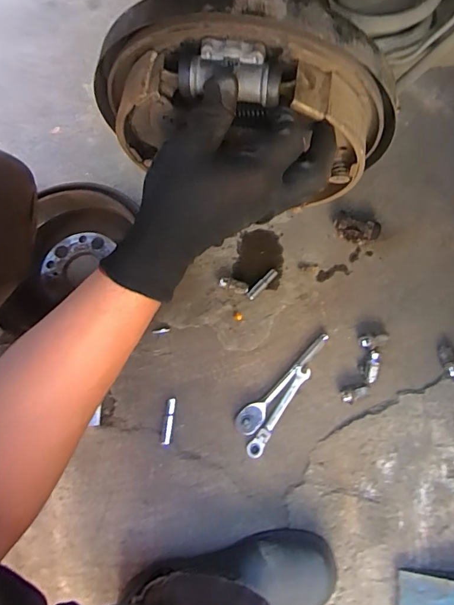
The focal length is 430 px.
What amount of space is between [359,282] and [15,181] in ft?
1.776

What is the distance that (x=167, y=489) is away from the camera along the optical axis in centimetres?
67.9

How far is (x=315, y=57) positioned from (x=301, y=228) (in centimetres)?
46.5

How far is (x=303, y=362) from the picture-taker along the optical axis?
69.2 cm

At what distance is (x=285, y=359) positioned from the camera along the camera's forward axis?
0.711 m

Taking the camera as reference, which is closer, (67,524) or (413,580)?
(413,580)

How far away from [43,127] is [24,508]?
0.752 m

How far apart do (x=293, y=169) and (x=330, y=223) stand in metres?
0.456

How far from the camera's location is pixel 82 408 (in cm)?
32.7

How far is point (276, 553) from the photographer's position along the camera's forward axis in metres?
0.616

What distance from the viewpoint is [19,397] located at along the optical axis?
0.312m

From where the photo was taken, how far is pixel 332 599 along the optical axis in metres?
0.635

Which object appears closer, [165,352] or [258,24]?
[258,24]

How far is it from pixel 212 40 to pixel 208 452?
574mm

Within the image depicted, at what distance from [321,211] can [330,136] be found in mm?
450

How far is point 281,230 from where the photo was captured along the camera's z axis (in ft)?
2.500

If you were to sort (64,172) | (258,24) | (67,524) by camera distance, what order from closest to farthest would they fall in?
(258,24) < (67,524) < (64,172)

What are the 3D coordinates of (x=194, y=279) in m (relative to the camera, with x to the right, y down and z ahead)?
(-0.051, -0.044, 0.755)

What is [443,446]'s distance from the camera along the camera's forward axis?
2.169 feet

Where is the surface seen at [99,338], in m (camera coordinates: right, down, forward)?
(-0.086, 0.023, 0.315)

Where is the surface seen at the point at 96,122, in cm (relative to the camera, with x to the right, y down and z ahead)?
(-25.4, -36.1, 84.9)

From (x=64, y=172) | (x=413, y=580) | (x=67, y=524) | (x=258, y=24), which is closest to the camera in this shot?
(x=258, y=24)

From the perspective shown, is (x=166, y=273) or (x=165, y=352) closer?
(x=166, y=273)
